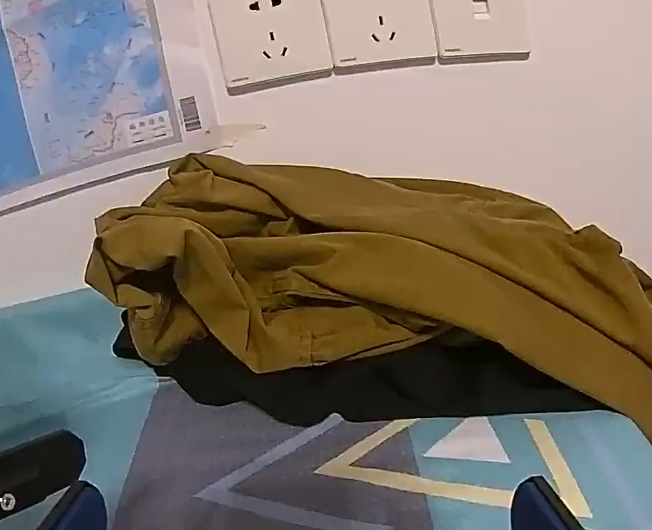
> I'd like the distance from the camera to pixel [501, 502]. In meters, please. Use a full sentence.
The z-distance from the camera to pixel [501, 502] is 0.197 meters.
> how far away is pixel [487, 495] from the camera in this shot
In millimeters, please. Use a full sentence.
The estimated depth of pixel [487, 495] from the camera is 201 millimeters.
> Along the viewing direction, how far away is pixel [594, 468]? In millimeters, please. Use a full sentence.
Pixel [594, 468] is at a depth of 209 millimeters.
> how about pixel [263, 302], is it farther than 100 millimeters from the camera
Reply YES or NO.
YES.
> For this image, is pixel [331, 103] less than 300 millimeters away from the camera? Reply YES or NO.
NO.
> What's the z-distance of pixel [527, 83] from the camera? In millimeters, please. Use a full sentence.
Along the camera's viewing axis, pixel [527, 83] is 412 millimeters out.
